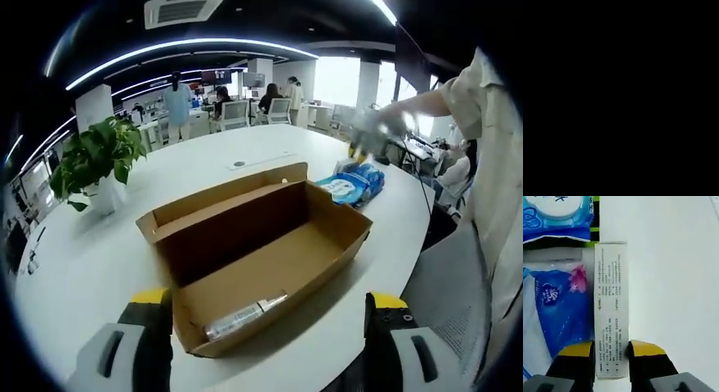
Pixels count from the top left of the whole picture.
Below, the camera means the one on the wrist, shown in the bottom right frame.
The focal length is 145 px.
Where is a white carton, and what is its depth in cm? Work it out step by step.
Location: (611, 312)
Edge pixels: (594, 311), (628, 311)
Span in pixels = 628 - 594 = 34 px
Physical span ≈ 2.7 cm
Distance = focal length * physical span / span in pixels = 145 * 2.7 / 34 = 11.5 cm
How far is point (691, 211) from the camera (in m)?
0.215
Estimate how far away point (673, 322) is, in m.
0.180
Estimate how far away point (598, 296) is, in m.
0.114
